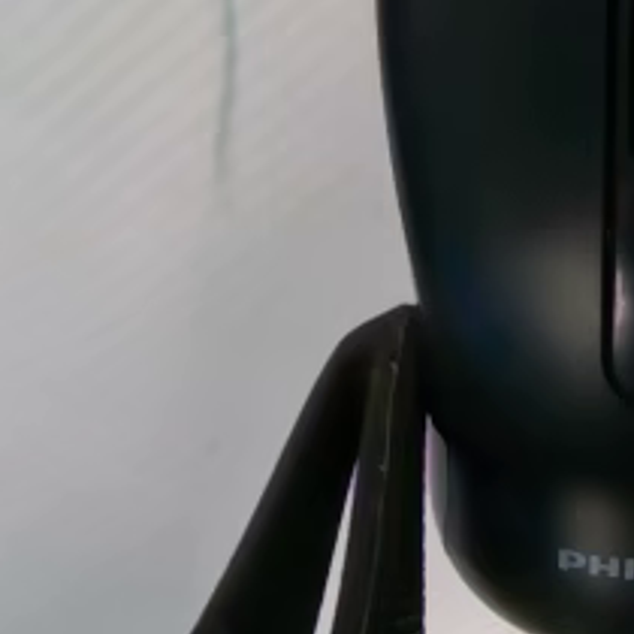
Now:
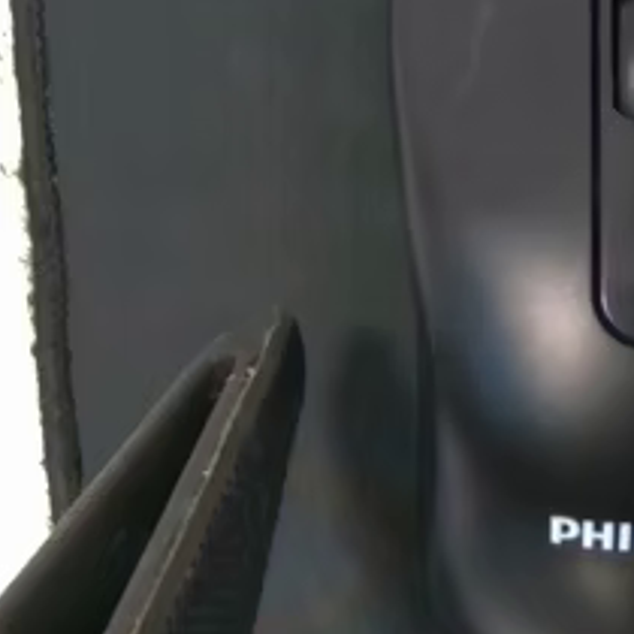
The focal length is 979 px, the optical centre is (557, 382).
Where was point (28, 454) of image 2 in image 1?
out of view
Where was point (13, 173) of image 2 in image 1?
out of view
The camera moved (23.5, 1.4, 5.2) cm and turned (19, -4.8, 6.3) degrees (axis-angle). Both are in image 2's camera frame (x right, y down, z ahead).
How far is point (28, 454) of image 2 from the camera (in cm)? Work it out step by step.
In image 1: out of view, so can't triangulate
Depth ≈ 14.2 cm
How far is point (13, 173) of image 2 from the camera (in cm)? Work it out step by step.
In image 1: out of view, so can't triangulate
Depth ≈ 13.6 cm
